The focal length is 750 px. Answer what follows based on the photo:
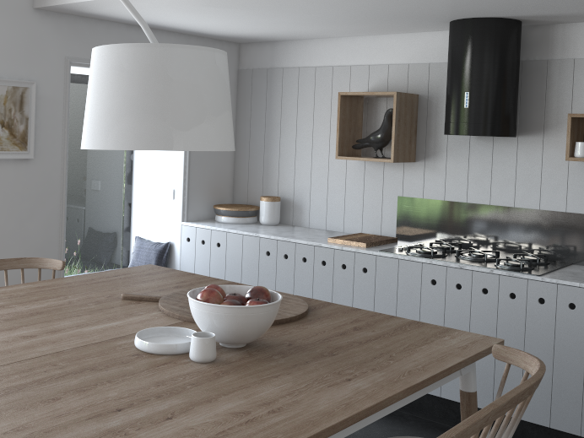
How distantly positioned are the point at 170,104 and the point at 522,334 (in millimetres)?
2775

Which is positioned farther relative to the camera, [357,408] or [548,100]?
[548,100]

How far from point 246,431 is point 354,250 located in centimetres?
293

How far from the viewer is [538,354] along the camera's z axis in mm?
4041

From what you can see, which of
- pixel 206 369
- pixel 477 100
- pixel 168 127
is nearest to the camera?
pixel 168 127

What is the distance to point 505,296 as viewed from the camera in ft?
13.5

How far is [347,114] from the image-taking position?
16.6 ft

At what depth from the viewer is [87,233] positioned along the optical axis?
18.5ft

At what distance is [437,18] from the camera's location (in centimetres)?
431

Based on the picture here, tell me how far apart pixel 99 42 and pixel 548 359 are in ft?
10.8

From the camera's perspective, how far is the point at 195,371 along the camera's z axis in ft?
7.26

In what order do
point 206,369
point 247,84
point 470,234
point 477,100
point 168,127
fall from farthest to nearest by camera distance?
point 247,84, point 470,234, point 477,100, point 206,369, point 168,127

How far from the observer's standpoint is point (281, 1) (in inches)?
153

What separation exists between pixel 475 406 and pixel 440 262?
1.67m

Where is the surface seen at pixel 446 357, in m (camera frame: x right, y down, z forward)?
(0.50, 0.44, 2.49)

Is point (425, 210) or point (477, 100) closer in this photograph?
point (477, 100)

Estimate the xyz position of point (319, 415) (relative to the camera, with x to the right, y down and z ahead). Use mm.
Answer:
(69, 492, 1930)

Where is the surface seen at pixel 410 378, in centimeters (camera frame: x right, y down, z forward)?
(35, 46, 226)

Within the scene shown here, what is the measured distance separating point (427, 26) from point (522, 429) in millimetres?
2405

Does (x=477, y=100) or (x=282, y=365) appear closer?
(x=282, y=365)

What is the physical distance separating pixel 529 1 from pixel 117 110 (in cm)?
252

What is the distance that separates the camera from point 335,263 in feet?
15.6

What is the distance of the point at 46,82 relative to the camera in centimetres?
451
